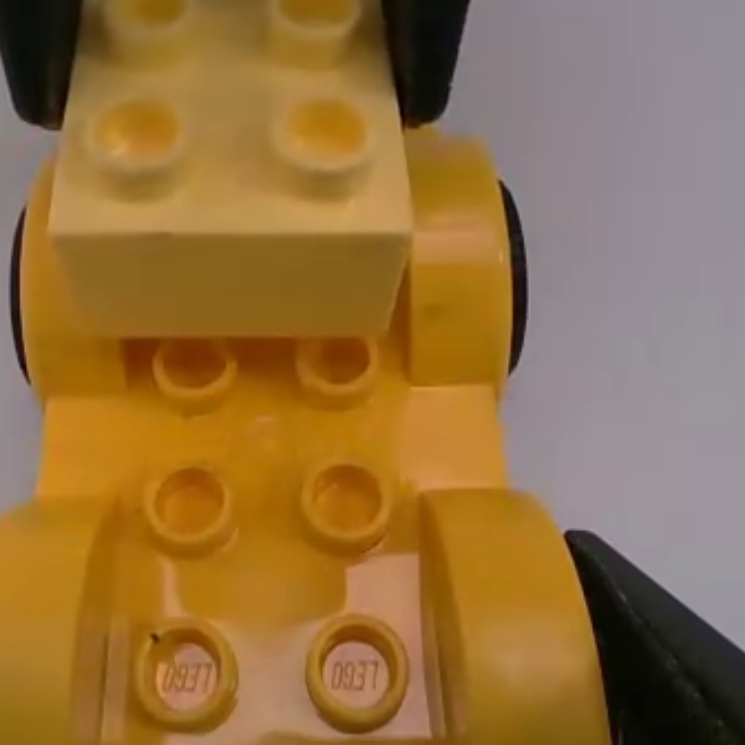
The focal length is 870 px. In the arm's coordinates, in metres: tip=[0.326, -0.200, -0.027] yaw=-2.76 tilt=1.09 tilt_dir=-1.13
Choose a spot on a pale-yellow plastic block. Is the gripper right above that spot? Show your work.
Pale-yellow plastic block: at (231, 195)
Spot straight below the gripper: (262, 584)
Error right in the image ≈ 0.002 m
Error up in the image ≈ 0.023 m
Image right, in the arm's axes = (cos(yaw), sin(yaw)) = (cos(-2.76), sin(-2.76)) = (-0.928, -0.372)
Image up, in the arm's axes = (-sin(yaw), cos(yaw)) = (0.372, -0.928)
Move = error right × image right + error up × image up = 0.002 × (-0.928, -0.372) + 0.023 × (0.372, -0.928) = (0.007, -0.022) m
New position = tip + move = (0.326, -0.200) + (0.007, -0.022) = (0.333, -0.222) m
Length of the move = √(0.007² + (-0.022)²) = 0.023 m
Lined up (within 0.02 m)? 0.023 ≥ 0.02, so no
